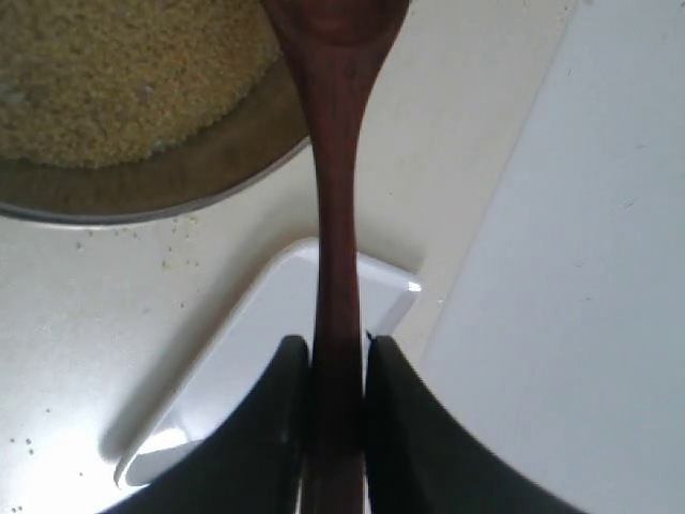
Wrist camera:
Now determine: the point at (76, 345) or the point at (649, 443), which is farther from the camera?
Between the point at (649, 443) and the point at (76, 345), the one that lies farther from the camera is the point at (649, 443).

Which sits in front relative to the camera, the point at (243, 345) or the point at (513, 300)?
Of the point at (243, 345) and the point at (513, 300), the camera is closer to the point at (243, 345).

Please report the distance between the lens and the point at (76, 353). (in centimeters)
Relative to the camera, the point at (76, 353) sits at a depth of 23.6 centimetres.

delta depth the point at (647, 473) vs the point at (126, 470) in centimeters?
From the viewpoint, the point at (647, 473) is farther than the point at (126, 470) by approximately 19.4 centimetres.

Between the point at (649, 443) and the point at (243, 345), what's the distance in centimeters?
Going straight from the point at (649, 443) to the point at (243, 345) covers 40.3 centimetres.

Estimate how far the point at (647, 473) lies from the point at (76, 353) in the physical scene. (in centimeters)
The 3D distance between the point at (76, 353) and the point at (647, 473) comes to 52.5 centimetres.

